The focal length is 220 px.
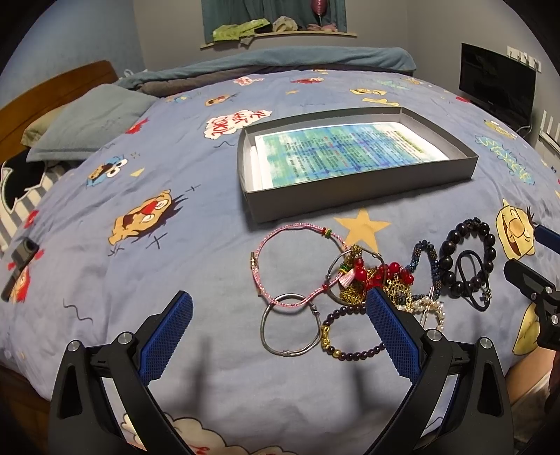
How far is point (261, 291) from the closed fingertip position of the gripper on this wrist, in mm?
35

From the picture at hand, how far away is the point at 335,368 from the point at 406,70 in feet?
4.883

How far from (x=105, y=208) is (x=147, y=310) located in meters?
0.233

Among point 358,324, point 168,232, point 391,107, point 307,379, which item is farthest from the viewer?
point 391,107

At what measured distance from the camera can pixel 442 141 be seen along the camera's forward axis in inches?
9.29

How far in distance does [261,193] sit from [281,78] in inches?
32.99

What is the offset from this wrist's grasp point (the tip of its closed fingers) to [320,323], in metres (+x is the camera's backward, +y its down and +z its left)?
(-0.019, 0.034, -0.031)

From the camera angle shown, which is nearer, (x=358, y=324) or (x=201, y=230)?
(x=358, y=324)

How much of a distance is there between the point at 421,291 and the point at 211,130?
1.449 ft

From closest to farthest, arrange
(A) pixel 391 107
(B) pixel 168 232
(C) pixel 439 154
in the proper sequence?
(B) pixel 168 232 → (C) pixel 439 154 → (A) pixel 391 107

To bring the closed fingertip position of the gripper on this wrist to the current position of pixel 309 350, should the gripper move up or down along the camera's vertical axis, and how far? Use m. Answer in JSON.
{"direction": "down", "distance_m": 0.052}

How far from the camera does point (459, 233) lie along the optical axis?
0.503ft

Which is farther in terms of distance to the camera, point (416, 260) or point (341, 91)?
point (341, 91)

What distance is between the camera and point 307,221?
0.196 meters

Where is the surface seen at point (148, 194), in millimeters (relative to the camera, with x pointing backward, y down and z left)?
(-272, -54, 193)

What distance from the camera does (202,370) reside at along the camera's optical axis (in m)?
0.127

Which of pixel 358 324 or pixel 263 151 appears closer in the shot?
pixel 358 324

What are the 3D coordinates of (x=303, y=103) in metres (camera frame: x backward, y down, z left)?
(-0.451, -0.307, -0.057)

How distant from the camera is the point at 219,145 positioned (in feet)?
1.105

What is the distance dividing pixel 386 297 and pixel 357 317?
0.067 m

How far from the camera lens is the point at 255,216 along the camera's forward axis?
194 mm

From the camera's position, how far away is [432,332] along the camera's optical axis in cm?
6.3

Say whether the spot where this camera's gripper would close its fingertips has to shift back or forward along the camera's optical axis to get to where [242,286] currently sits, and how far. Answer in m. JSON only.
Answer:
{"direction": "forward", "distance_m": 0.033}

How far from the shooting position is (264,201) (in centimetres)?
18.3

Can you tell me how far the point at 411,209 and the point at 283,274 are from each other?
0.142 metres

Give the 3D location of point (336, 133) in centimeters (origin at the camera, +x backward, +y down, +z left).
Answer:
(-30.6, -15.3, -8.9)

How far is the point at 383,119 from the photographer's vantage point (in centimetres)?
31.8
